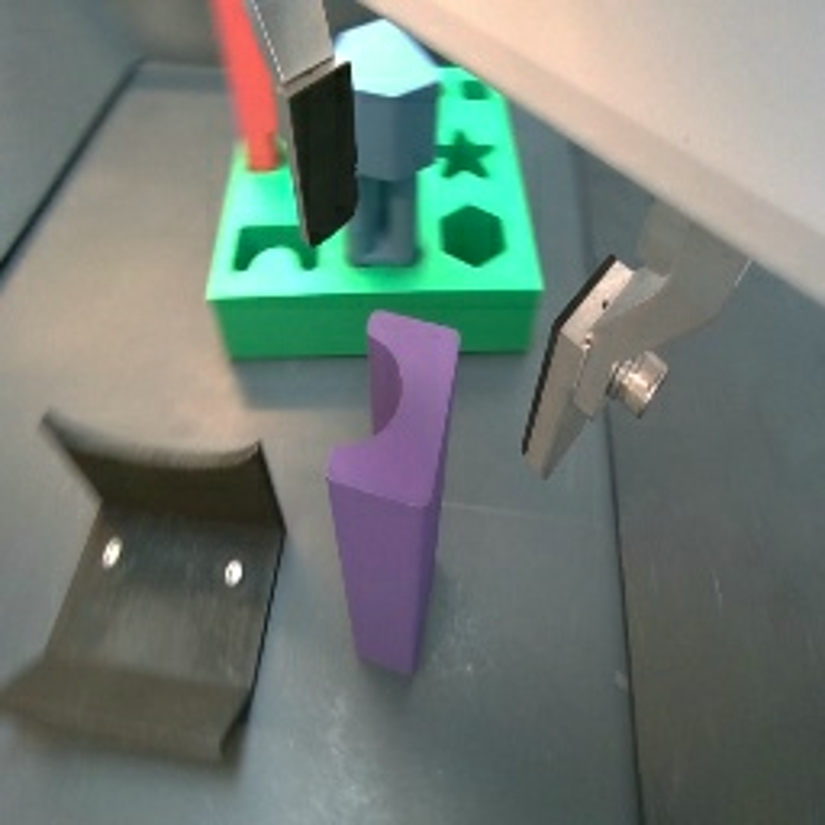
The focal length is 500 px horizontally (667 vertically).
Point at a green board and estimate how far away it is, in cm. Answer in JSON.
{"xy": [272, 294], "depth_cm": 34.1}
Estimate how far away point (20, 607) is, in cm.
29.5
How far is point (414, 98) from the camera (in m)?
0.271
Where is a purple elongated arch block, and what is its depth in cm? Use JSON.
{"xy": [385, 488], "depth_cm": 16.1}
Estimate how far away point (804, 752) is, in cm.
20.8
